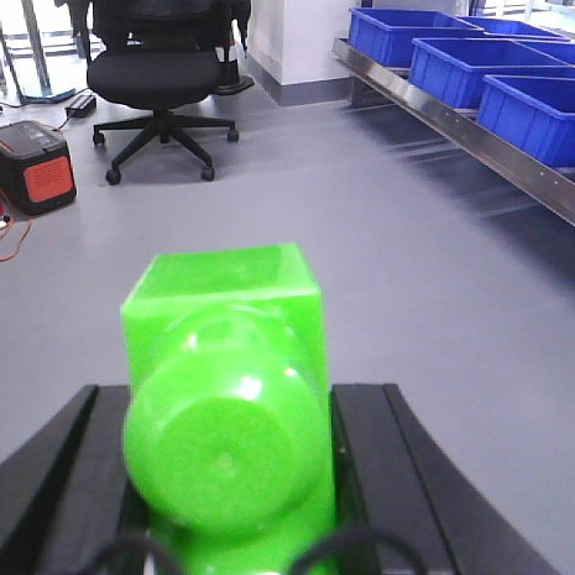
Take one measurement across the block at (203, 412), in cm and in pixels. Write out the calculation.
Physical span ≈ 2.9 cm
Edge pixels: (125, 417), (330, 405)
Apparent span = √((330 - 125)² + (417 - 405)²) = 205 px
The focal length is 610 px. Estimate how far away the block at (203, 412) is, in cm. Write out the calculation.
Distance = focal length · physical span / apparent span = 610 · 2.9 / 205 = 8.6 cm
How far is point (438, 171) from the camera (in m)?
2.464
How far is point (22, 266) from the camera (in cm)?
197.2
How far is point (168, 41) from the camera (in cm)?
256.2
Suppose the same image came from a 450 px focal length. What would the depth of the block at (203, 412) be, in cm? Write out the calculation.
Distance = focal length · physical span / apparent span = 450 · 2.9 / 205 = 6.4 cm
